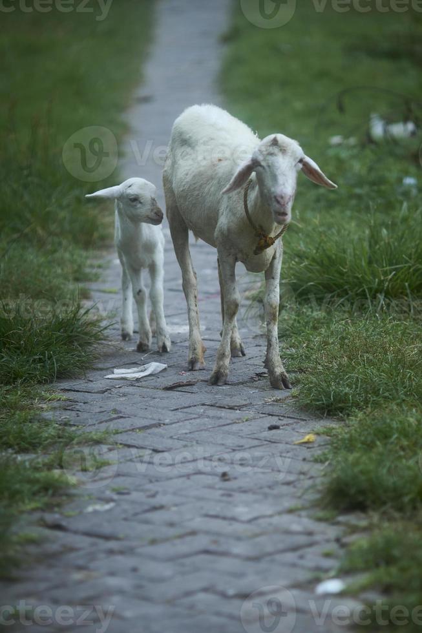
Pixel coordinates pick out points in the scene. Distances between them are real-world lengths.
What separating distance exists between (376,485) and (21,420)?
243 centimetres

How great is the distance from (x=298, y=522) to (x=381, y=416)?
157cm

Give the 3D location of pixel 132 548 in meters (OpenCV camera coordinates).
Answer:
(-0.27, 0.78, 6.07)

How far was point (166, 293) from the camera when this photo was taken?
13344 millimetres

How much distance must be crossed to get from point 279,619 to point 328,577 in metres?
0.41

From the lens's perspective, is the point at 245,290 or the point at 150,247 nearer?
the point at 150,247

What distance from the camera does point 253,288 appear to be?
42.5 feet

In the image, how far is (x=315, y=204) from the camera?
53.0 feet

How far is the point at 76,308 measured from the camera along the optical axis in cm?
1058

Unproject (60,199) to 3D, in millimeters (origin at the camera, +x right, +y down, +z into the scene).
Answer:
(-1348, -1050, 16125)

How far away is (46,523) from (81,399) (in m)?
2.82

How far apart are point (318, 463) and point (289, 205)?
4.80 feet

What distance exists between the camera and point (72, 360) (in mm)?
10094

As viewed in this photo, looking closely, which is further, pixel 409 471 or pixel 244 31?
pixel 244 31

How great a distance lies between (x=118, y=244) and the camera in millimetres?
10812

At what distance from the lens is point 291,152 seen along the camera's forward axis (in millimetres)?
8367

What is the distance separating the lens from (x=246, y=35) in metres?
34.6

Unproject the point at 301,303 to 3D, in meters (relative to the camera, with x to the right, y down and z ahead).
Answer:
(0.59, -0.08, 11.73)

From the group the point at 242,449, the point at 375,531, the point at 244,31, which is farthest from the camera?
the point at 244,31

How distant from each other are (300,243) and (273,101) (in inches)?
503

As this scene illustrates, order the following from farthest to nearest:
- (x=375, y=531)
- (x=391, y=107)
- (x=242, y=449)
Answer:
(x=391, y=107)
(x=242, y=449)
(x=375, y=531)

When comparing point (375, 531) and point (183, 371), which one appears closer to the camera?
point (375, 531)

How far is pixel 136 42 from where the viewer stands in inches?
1437
